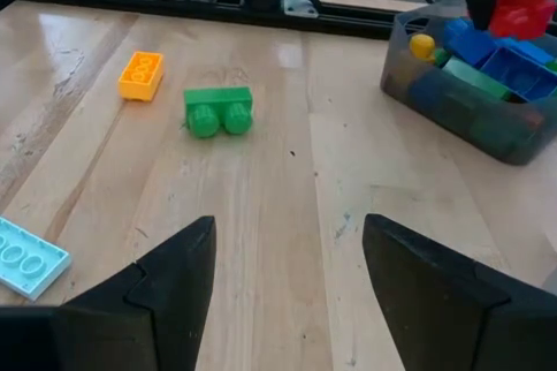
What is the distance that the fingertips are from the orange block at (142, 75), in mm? Close to 319 mm.
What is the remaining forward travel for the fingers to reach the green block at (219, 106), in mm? The green block at (219, 106): 245 mm.
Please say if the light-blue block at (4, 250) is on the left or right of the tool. Left for the light-blue block at (4, 250).
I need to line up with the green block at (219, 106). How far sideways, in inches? 1.6 in left, roughly.
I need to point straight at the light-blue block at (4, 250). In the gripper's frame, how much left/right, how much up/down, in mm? Go 168 mm left and 76 mm down.
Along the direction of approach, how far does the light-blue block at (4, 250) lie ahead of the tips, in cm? 10.4 cm more.
